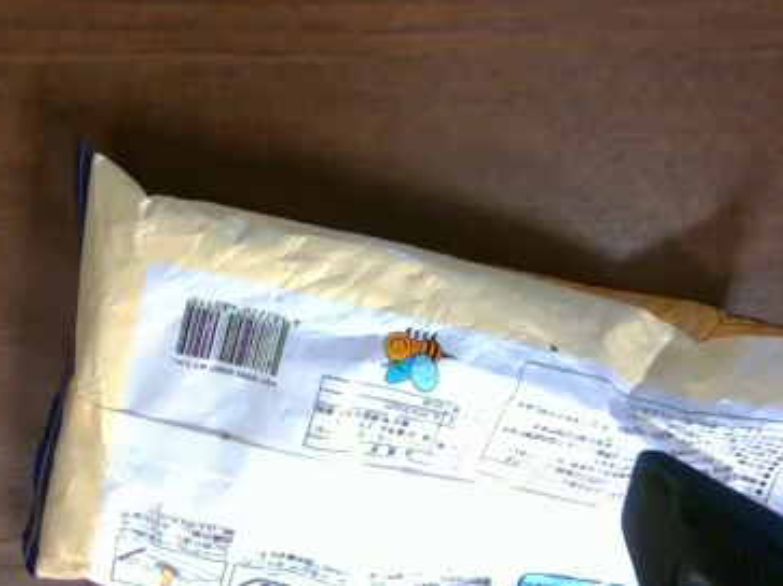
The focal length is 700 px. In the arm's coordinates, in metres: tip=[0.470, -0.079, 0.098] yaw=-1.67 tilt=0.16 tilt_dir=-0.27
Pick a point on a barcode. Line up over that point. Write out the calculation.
Barcode: pixel (234, 335)
Going straight down, the gripper lands at: (275, 303)
Error right in the image ≈ -0.010 m
Error up in the image ≈ -0.007 m
Image right, in the arm's axes = (cos(yaw), sin(yaw)) = (cos(-1.67), sin(-1.67)) = (-0.099, -0.995)
Image up, in the arm's axes = (-sin(yaw), cos(yaw)) = (0.995, -0.099)
Move = error right * image right + error up * image up = -0.010 * (-0.099, -0.995) + (-0.007) * (0.995, -0.099) = (-0.006, 0.011) m
Goal = tip + move = (0.470, -0.079) + (-0.006, 0.011) = (0.464, -0.068) m
Length of the move = sqrt((-0.006)^2 + 0.011^2) = 0.013 m
Lined up already (within 0.02 m)? 0.013 < 0.02, so yes
